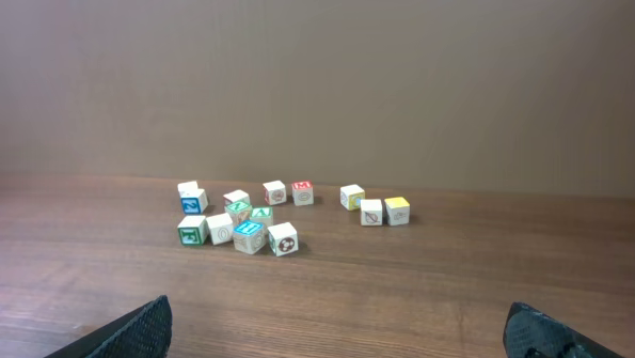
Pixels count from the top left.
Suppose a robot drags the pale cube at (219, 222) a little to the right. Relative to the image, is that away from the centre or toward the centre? toward the centre
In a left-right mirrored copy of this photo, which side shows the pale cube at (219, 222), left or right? right
